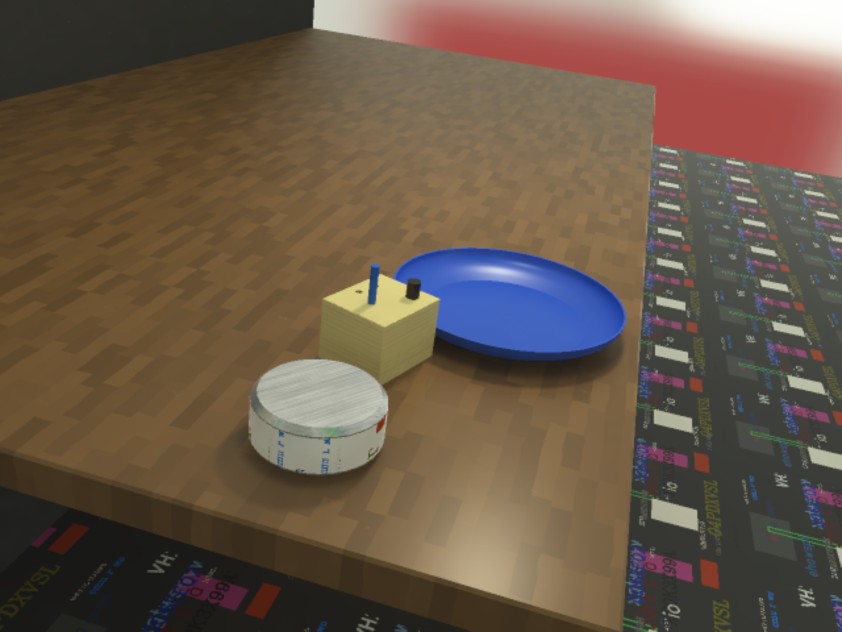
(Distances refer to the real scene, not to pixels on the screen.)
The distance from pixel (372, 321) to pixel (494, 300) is 7.6 inches.
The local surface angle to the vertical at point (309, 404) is 90°.
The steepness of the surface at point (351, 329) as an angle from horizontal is 90°.
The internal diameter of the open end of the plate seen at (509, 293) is 7.7 inches.
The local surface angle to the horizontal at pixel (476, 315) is 0°.
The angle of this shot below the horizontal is 27°.
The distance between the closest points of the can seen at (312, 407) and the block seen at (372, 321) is 1.3 inches.
